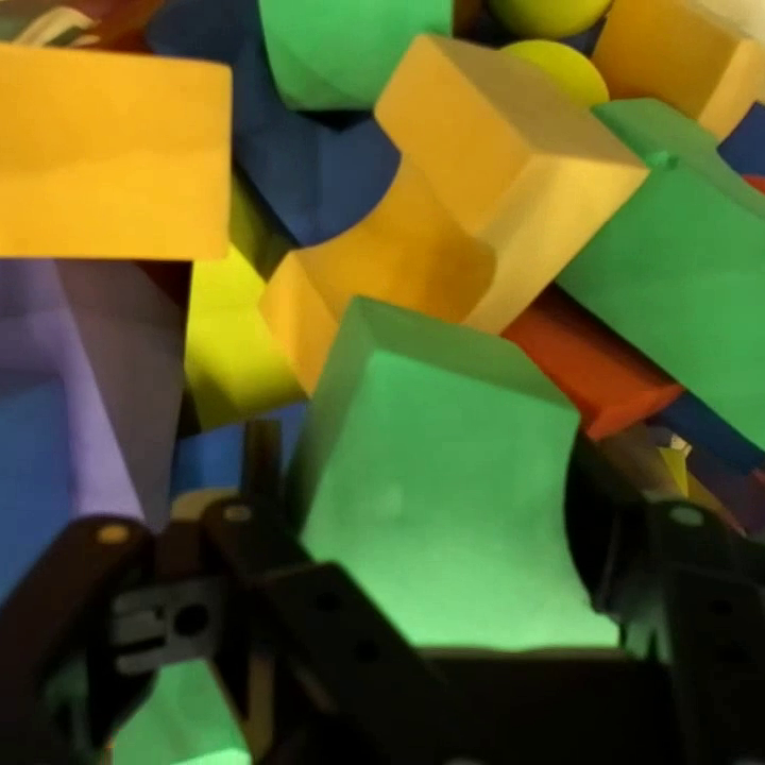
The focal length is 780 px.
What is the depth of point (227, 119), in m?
0.153
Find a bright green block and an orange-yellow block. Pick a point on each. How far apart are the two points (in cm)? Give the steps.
Bright green block: at (429, 463), depth ≈ 13.5 cm
Orange-yellow block: at (10, 150), depth ≈ 14.2 cm
Gap across the image ≈ 9.4 cm
Depth gap = 14.2 - 13.5 = 0.7 cm
Total distance = √(gap across the image² + depth gap²) = √(9.4² + 0.7²) = 9.4 cm
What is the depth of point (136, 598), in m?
0.109
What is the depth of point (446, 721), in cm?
7.3
